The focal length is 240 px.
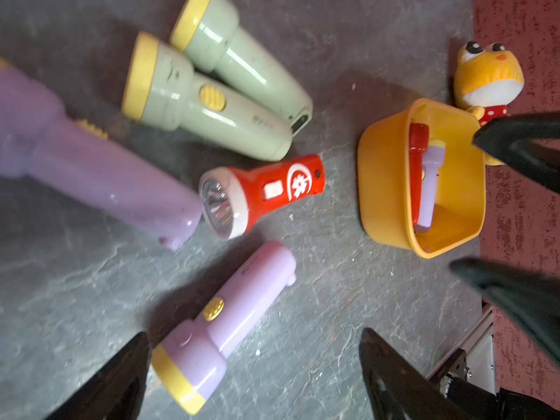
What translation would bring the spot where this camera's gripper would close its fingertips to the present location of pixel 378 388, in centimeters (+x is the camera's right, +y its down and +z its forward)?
(4.4, 0.8, -0.9)

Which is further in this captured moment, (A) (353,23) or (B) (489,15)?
(B) (489,15)

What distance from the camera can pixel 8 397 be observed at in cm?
11.3

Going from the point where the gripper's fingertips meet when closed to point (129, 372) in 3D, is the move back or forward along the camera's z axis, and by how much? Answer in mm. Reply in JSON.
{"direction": "back", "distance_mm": 21}

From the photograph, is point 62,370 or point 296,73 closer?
point 62,370

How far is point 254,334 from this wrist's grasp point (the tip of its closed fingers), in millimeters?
131

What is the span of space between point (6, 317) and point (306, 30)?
324mm

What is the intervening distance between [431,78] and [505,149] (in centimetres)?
40.1

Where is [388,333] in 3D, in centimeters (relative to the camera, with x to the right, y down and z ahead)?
(15.1, 16.4, 35.5)

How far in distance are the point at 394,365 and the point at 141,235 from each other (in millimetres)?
155

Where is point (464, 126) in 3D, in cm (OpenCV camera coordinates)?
(26.9, -11.5, 37.9)

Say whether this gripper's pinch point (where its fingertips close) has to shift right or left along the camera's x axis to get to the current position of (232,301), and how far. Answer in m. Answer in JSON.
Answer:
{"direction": "left", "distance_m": 0.024}

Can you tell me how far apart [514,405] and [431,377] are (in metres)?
0.100

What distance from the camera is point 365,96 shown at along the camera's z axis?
32.1 centimetres

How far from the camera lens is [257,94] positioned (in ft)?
0.596

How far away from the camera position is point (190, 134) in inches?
6.89

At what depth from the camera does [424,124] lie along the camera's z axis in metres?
0.319

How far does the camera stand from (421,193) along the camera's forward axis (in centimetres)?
32.8

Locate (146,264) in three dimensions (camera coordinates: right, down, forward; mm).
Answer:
(-94, 36, 157)

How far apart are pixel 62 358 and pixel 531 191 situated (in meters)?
0.822

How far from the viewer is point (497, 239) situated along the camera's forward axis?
63.1 centimetres

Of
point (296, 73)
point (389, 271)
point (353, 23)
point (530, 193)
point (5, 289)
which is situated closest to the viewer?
point (5, 289)

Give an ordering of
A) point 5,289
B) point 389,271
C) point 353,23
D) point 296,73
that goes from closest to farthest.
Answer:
point 5,289 → point 296,73 → point 353,23 → point 389,271

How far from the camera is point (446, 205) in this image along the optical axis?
1.428 feet

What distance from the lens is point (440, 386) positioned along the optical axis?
0.429 meters

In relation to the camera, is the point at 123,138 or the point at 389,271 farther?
the point at 389,271

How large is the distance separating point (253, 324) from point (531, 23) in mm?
796
